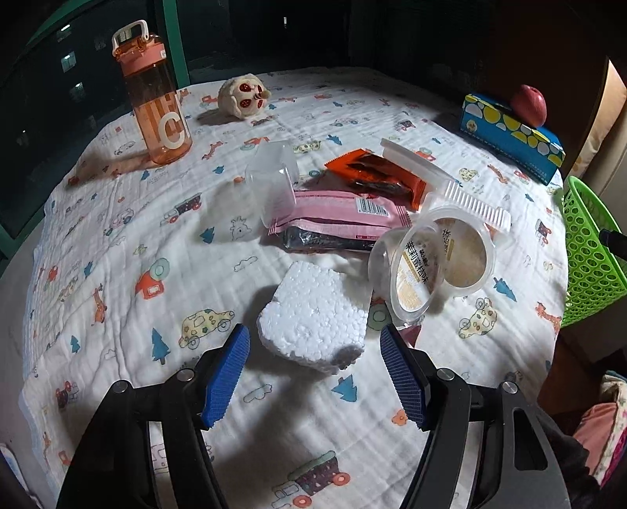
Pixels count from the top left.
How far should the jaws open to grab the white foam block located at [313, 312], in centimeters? Around 6.3 cm.
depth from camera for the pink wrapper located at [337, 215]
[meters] Around 0.199 m.
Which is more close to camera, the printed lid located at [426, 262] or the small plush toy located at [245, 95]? The printed lid.
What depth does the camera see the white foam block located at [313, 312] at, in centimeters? Around 14.3 cm.
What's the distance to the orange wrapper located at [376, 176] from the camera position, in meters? Around 0.220 m.
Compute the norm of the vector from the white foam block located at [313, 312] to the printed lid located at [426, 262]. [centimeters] Around 9.1 cm.
